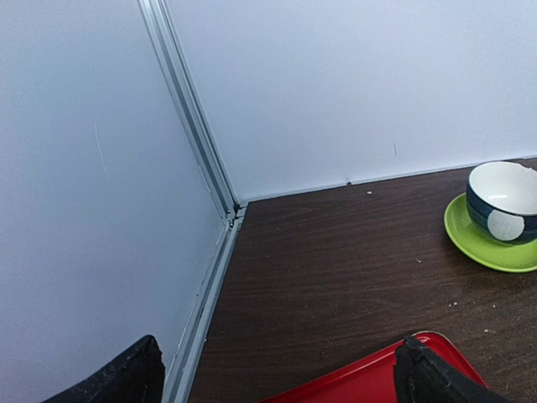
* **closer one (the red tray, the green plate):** The red tray.
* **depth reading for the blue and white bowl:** 27.8 cm.
